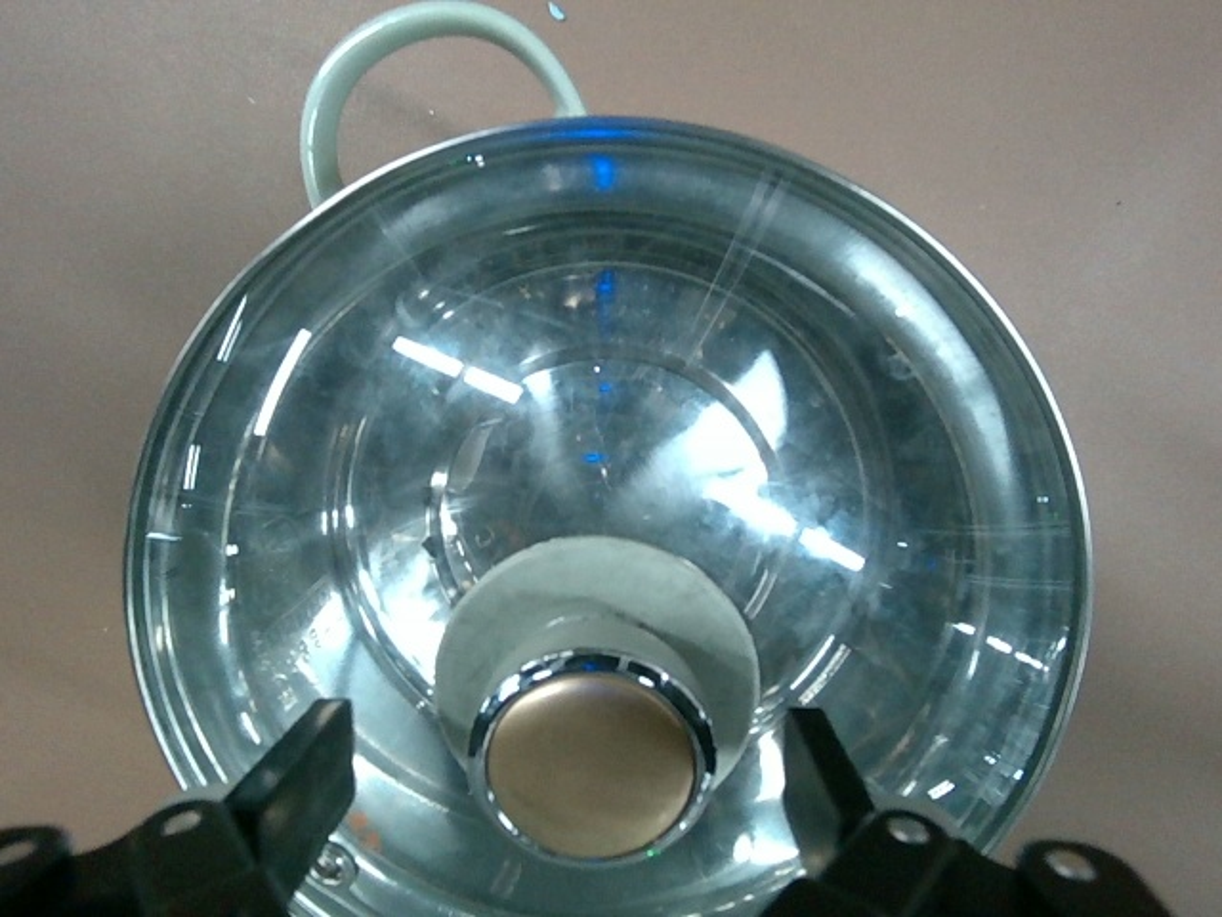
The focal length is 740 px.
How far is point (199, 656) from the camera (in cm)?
19.2
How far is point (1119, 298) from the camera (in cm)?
29.7
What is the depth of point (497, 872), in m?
0.195
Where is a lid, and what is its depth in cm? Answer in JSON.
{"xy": [655, 335], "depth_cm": 19.3}
